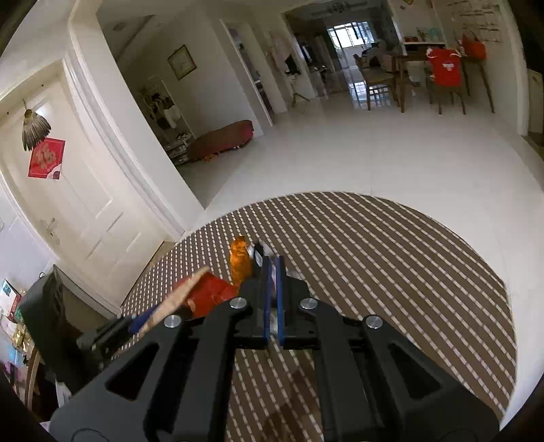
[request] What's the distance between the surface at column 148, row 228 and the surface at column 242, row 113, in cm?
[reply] Just about 209.3 cm.
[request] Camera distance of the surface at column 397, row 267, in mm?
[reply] Roughly 171 mm from the viewpoint.
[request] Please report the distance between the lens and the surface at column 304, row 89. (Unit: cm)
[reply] I'd estimate 357.7 cm.
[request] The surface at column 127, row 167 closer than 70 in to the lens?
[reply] yes
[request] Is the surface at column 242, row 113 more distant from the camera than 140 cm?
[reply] yes
